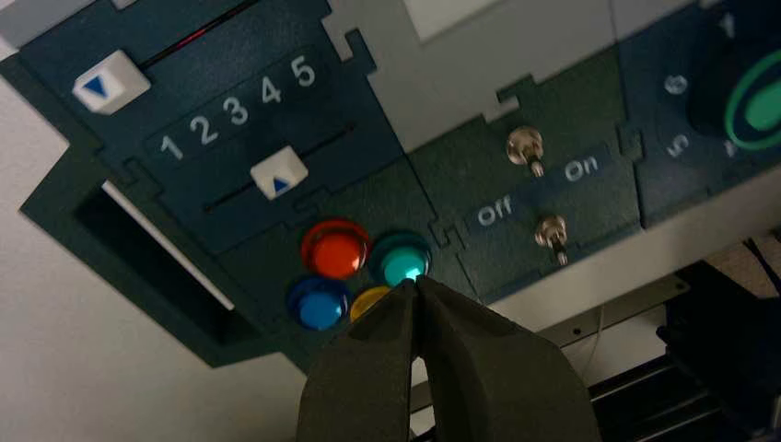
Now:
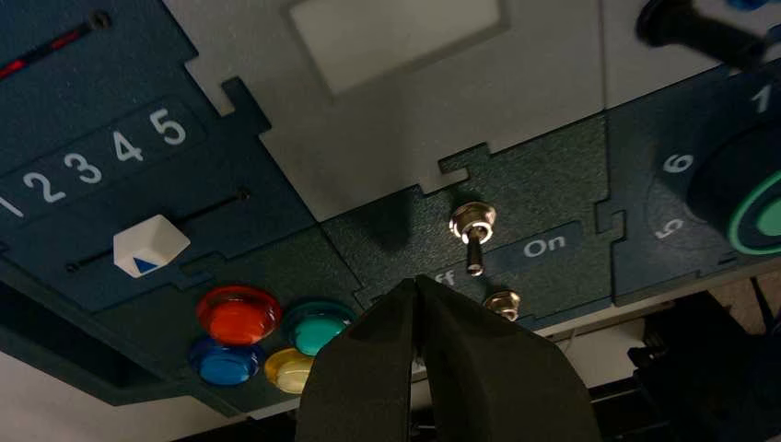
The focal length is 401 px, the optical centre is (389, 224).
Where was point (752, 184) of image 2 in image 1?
[736, 84]
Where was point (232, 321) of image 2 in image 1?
[331, 256]
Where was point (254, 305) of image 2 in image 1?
[351, 237]
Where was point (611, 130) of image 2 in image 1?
[622, 59]
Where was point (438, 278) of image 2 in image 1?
[497, 205]
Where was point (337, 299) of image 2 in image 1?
[416, 232]
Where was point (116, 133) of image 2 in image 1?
[265, 78]
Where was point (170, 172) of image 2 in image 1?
[298, 111]
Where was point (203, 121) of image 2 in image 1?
[329, 65]
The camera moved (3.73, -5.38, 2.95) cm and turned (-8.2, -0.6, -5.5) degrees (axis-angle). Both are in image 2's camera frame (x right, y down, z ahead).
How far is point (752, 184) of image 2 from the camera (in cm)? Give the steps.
Match in image 1: (736, 84)
Lens distortion: small
Without the rotation = (736, 84) rotated by (8.2, 0.6, 5.5) degrees = (779, 52)
Parallax in y = 52 - 184 = -132 px
Pixels from centre = 52 - 224 = -172 px
Depth = (focal length * move down - pixels from centre * move ahead) / parallax = (401 * (-5.38) - (-172) * 2.95) / (-132) = (-2157.38 - (-507.4)) / (-132) = -1649.98 / (-132) = 12.5 cm
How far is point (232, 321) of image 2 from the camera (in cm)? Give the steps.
Match in image 1: (331, 256)
Lens distortion: small
Without the rotation = (331, 256) rotated by (8.2, 0.6, 5.5) degrees = (335, 193)
Parallax in y = 193 - 321 = -128 px
Pixels from centre = 193 - 224 = -31 px
Depth = (focal length * move down - pixels from centre * move ahead) / parallax = (401 * (-5.38) - (-31) * 2.95) / (-128) = (-2157.38 - (-91.45)) / (-128) = -2065.93 / (-128) = 16.1 cm
